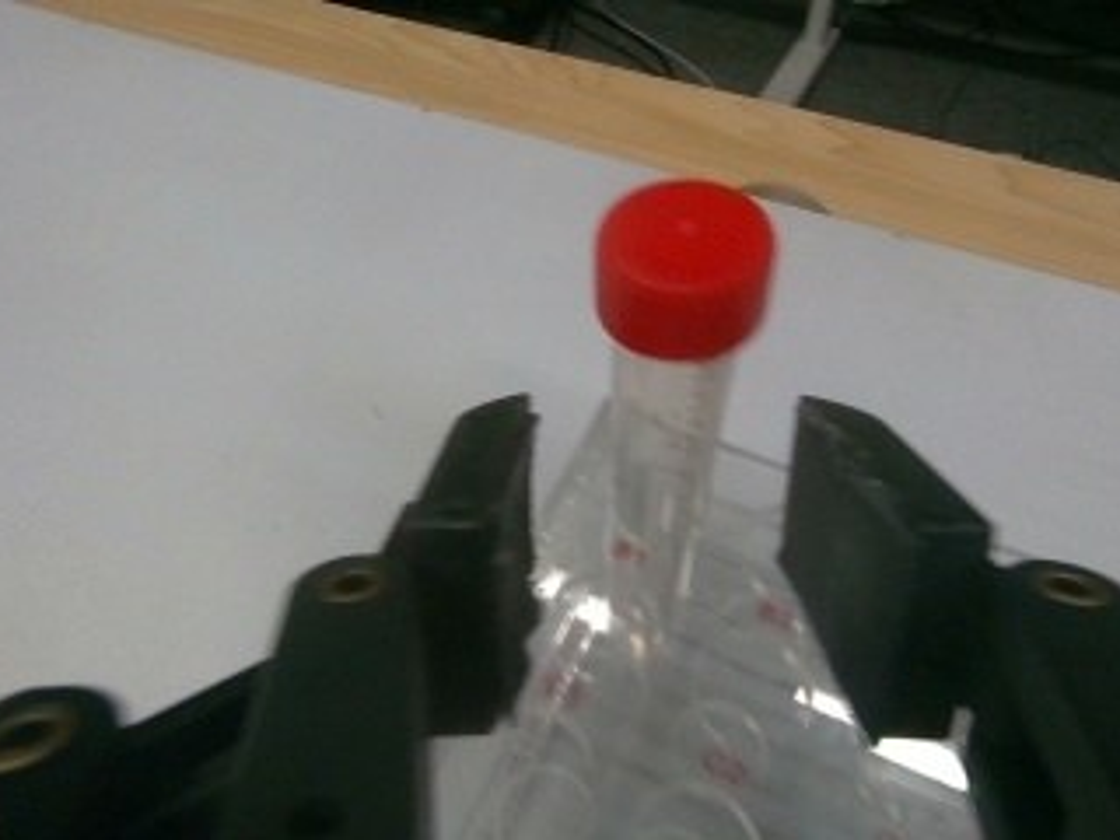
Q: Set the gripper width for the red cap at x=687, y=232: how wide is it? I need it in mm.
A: 19 millimetres
